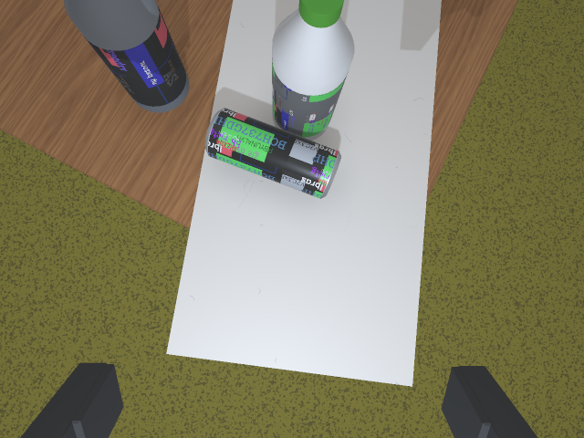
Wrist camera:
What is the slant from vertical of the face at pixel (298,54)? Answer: 30 degrees
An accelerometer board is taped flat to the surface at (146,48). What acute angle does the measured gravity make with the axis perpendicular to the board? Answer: 90 degrees
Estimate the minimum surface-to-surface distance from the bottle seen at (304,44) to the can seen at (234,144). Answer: 5 millimetres
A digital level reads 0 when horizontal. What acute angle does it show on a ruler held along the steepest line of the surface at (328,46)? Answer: 59 degrees
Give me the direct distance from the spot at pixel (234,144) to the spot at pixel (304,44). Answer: 123 millimetres
